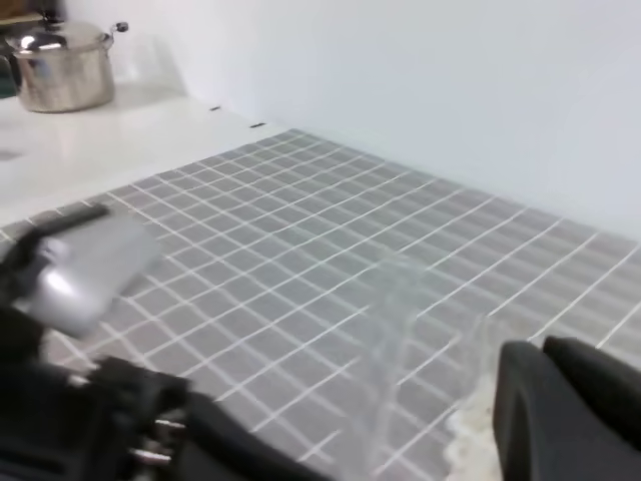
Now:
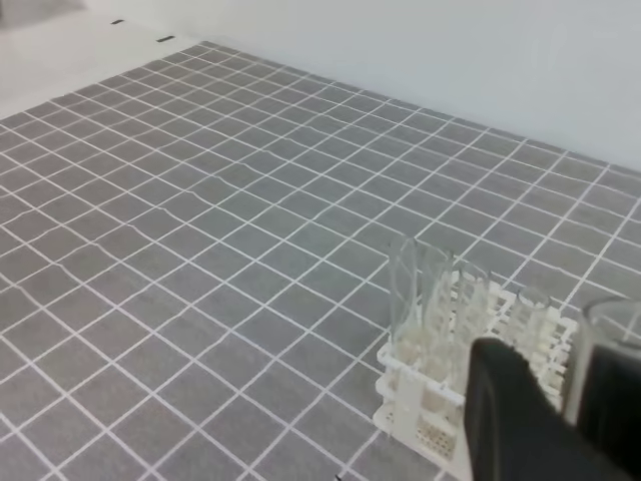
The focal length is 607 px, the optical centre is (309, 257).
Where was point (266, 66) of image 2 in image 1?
[348, 153]
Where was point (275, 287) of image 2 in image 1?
[351, 353]
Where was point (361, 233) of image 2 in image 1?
[434, 308]
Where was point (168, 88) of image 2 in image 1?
[259, 168]
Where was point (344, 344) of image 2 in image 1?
[415, 412]
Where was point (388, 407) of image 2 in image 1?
[457, 475]
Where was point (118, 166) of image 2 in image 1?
[212, 236]
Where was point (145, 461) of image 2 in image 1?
out of view
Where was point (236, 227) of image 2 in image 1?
[315, 297]
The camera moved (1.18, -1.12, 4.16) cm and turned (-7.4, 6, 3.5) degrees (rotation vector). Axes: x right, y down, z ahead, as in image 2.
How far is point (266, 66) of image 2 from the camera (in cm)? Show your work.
Same point in image 1: (348, 153)
Lens distortion: small
With the camera's turn undone = (348, 153) rotated by (7.4, -6, -3.5) degrees = (275, 70)
Disparity in x = 275 - 266 = 9 px, too small to triangulate
Depth by eye ≈ 92.6 cm
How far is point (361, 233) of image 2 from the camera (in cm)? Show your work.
Same point in image 1: (434, 308)
Lens distortion: small
With the camera's turn undone = (434, 308) rotated by (7.4, -6, -3.5) degrees = (369, 224)
Disparity in y = 224 - 233 = -9 px, too small to triangulate
Depth by eye ≈ 58.6 cm
